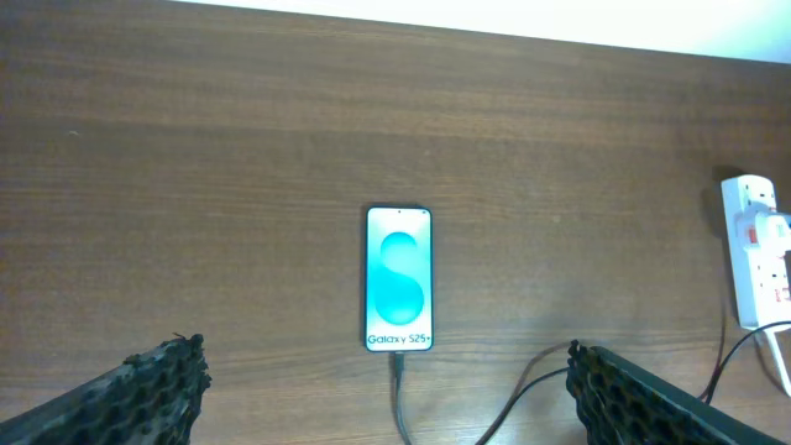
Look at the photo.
Input: In the direction the gripper is pointing, how far off is the phone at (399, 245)? A rough figure will do.
Output: 0.32 m
